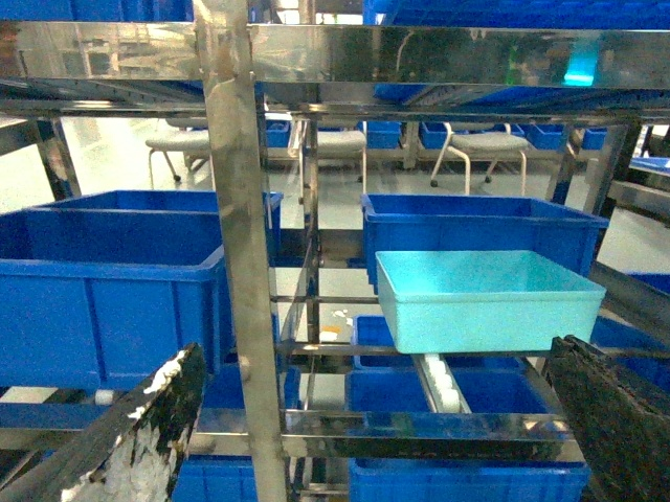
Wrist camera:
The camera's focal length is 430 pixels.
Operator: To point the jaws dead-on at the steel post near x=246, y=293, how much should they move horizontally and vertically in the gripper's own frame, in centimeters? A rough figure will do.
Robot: 10 cm left; 16 cm down
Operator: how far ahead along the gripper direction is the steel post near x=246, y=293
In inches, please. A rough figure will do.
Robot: 10 in
